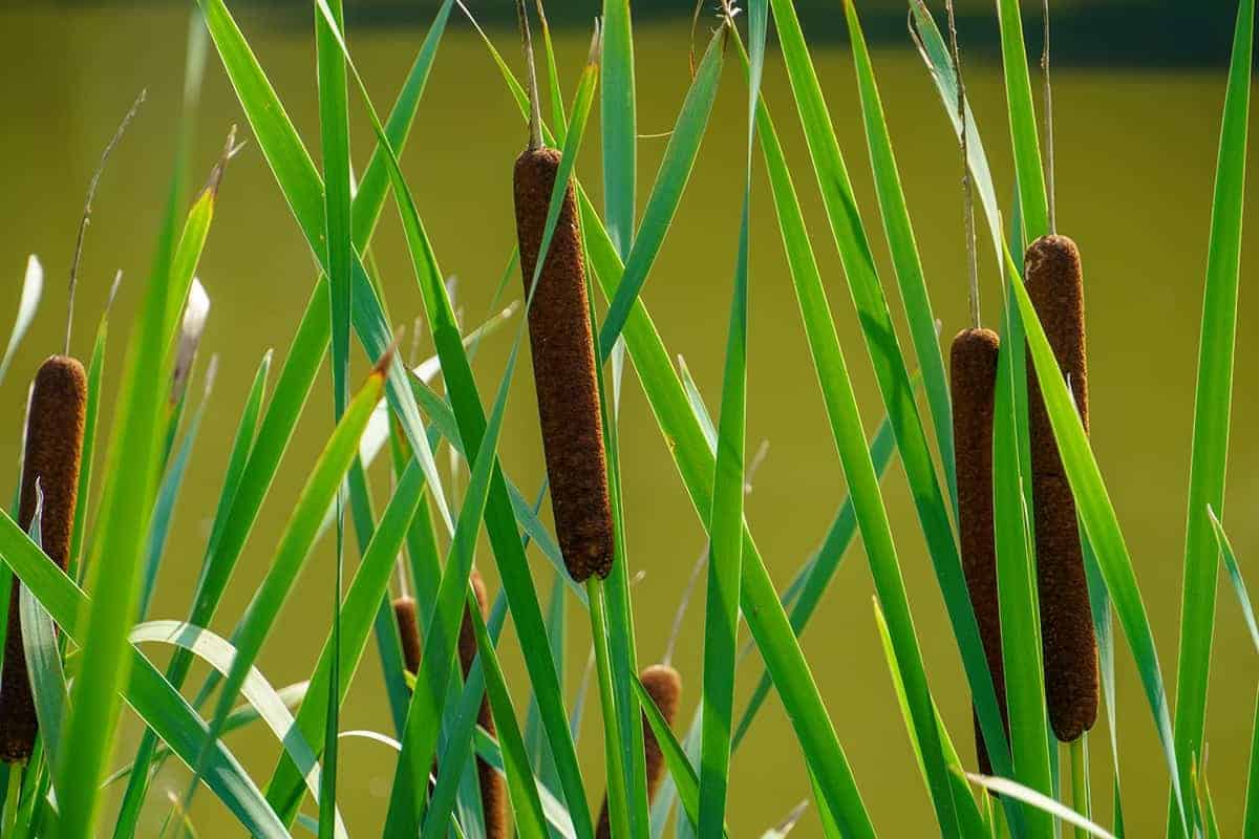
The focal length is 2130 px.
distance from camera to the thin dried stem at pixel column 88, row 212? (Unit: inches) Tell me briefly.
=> About 34.9 in.
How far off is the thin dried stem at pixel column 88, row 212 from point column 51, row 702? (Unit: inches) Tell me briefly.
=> Looks like 8.8 in.
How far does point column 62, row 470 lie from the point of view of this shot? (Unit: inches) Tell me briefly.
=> 35.0 in from the camera.
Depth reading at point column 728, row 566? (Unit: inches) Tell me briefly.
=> Close to 29.7 in.
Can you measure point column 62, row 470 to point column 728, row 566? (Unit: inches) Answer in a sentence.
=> I get 12.0 in.
